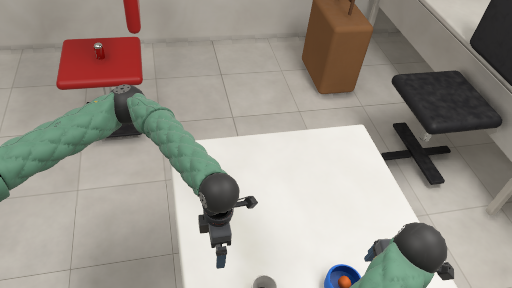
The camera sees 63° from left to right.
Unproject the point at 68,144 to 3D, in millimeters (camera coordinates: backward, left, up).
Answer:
(-1090, 492, -1)

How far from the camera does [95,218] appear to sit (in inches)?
89.28

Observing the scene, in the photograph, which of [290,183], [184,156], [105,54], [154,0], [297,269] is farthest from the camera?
[154,0]

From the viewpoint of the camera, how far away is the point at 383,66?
3.55 meters

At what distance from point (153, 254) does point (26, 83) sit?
1735 mm

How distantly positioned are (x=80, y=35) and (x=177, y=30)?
0.76m

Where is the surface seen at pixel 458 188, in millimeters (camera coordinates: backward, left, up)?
(-2651, -1293, -284)

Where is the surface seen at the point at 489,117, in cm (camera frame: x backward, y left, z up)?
(-231.8, -130.4, 14.8)

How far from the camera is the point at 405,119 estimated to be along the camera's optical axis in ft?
10.12

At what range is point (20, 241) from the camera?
2.13 m

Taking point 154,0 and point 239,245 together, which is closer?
point 239,245

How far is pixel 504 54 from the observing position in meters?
2.22

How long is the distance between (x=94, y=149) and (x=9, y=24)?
4.441ft

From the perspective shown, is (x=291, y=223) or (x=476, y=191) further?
(x=476, y=191)

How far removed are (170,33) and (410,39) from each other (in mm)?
1917

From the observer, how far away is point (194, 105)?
9.808 feet

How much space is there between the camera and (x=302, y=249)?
4.455 ft

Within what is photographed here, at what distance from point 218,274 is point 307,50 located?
2.41 meters

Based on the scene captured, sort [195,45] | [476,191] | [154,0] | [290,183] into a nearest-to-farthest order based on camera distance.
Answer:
[290,183]
[476,191]
[154,0]
[195,45]

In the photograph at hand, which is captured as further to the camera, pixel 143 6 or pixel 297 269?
pixel 143 6

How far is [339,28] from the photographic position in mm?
2796

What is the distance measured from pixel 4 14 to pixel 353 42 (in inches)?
100.48

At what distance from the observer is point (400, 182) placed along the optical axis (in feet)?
8.67
